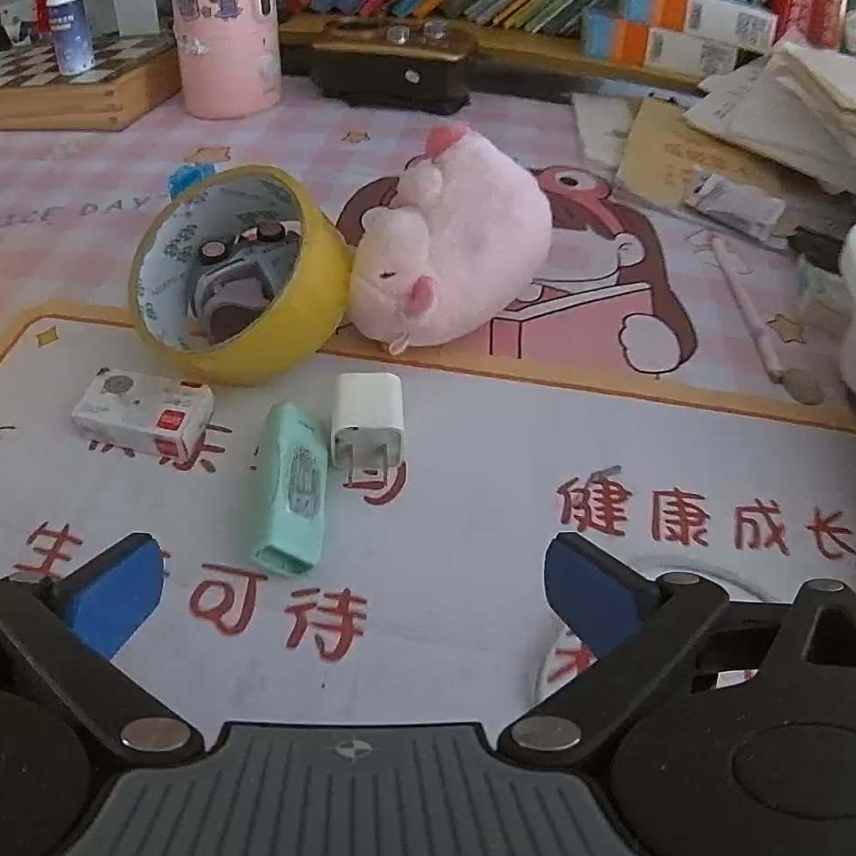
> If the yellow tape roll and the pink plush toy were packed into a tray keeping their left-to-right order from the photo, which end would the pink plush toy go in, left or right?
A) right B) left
A
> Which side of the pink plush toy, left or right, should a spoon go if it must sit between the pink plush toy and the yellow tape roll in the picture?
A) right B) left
B
